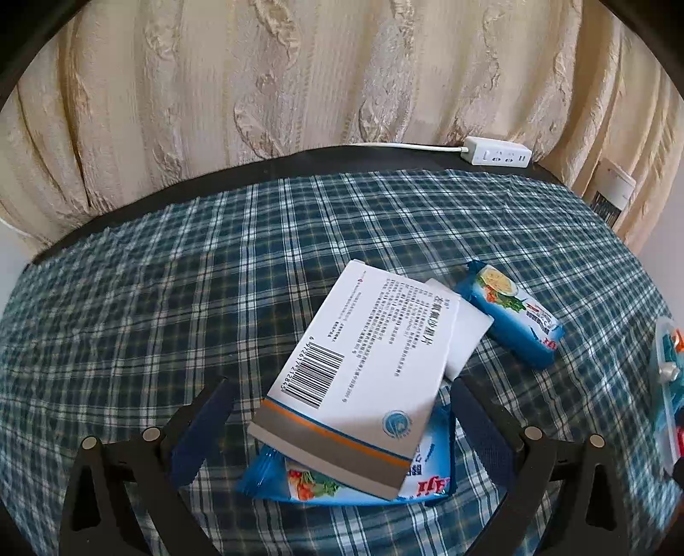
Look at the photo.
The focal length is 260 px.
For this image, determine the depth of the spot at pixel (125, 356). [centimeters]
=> I'd estimate 15 centimeters.
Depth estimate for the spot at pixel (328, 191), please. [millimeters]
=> I'd estimate 275 millimeters.
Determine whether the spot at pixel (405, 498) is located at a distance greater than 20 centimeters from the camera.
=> No
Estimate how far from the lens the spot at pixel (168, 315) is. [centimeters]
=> Close to 17 centimeters.
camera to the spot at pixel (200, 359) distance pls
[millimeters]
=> Maybe 152 millimeters.
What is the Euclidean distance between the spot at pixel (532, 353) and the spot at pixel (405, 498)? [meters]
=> roughly 0.12 meters
